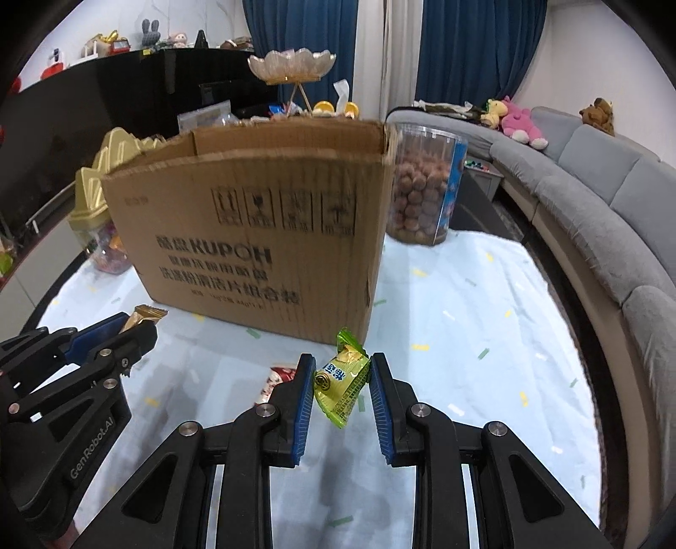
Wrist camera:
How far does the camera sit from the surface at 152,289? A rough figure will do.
Approx. 0.22 m.
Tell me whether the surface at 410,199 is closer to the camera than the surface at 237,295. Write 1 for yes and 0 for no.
0
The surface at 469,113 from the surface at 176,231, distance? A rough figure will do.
Approx. 2.23 m.
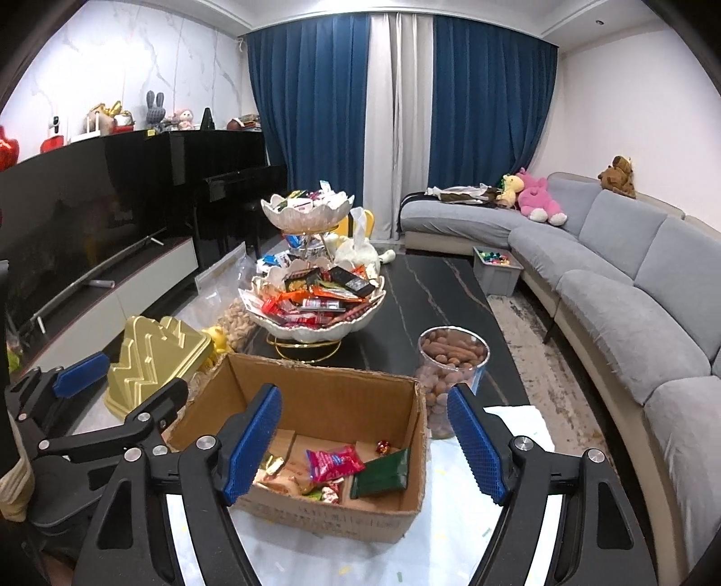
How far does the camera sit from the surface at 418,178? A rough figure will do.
Approx. 2.31 m.
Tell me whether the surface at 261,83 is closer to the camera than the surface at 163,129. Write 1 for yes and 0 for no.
0
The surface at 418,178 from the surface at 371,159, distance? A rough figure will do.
Approx. 0.46 m.
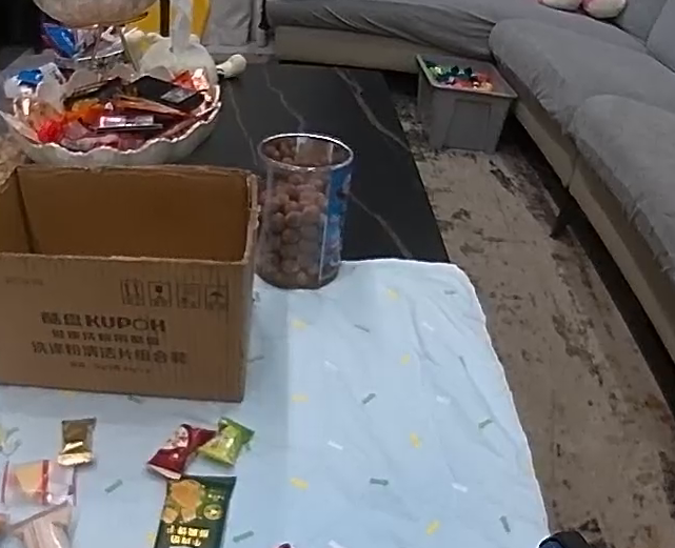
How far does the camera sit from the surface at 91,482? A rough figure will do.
Approx. 0.46 m.
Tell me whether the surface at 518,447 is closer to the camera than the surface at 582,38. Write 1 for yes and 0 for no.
1
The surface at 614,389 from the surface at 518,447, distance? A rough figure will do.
Approx. 0.77 m.
